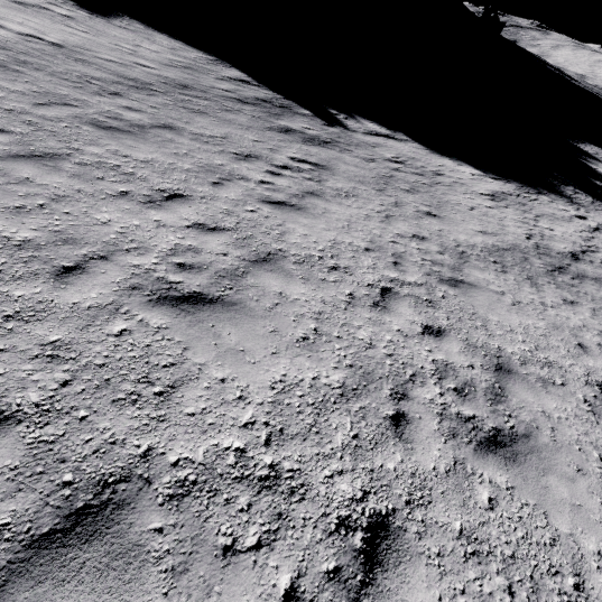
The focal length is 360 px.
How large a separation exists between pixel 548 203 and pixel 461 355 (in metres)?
15.4

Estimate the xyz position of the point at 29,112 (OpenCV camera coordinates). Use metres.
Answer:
(-5.41, -3.75, 6.82)

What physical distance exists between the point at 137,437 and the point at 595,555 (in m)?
4.54

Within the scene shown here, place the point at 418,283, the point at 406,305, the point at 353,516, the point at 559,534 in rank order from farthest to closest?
the point at 418,283, the point at 406,305, the point at 559,534, the point at 353,516

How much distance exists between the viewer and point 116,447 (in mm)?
2733

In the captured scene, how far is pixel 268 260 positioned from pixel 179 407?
3122 mm

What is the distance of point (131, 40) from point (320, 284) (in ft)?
58.4

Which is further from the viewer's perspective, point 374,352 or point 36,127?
point 36,127

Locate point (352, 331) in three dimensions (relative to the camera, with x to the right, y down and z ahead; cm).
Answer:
(72, 43, 516)

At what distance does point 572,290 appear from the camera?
34.2 feet

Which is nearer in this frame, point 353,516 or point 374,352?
point 353,516

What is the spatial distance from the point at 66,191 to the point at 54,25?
1358cm

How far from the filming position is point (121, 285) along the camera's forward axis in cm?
412

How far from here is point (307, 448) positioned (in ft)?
11.2

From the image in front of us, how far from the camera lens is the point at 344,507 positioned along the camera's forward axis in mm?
3099

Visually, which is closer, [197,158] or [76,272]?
[76,272]

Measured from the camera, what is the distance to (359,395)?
422cm

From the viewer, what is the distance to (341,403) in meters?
4.02

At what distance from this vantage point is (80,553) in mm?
2180

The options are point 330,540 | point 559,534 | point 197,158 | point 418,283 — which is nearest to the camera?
point 330,540

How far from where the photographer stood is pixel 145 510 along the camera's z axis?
98.2 inches

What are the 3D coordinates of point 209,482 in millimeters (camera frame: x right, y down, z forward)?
(-735, 1443, 2814)

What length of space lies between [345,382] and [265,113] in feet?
42.7
